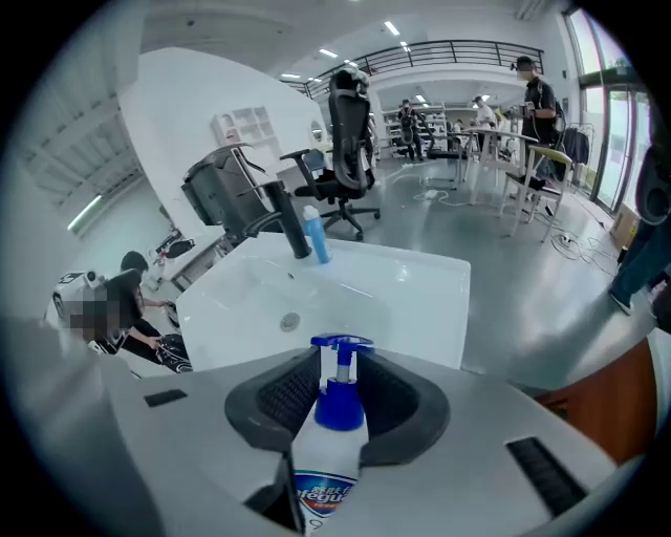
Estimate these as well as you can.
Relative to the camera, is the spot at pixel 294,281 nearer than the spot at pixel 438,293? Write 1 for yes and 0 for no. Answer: 0
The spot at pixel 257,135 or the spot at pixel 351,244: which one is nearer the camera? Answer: the spot at pixel 351,244
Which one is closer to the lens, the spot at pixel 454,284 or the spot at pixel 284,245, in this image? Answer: the spot at pixel 454,284
